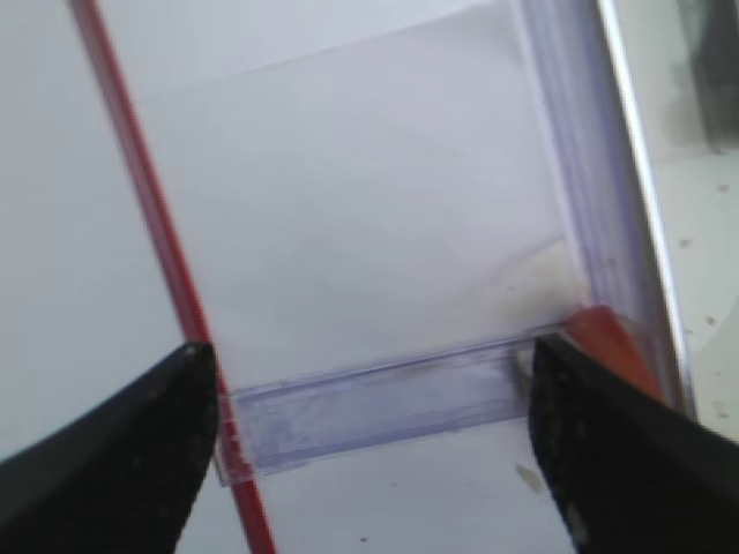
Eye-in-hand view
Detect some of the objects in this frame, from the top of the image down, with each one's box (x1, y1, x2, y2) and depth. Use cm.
clear plastic container: [136, 0, 691, 554], 22.6 cm
red plastic object: [69, 0, 277, 554], 21.6 cm
red plastic object: [566, 306, 664, 402], 20.2 cm

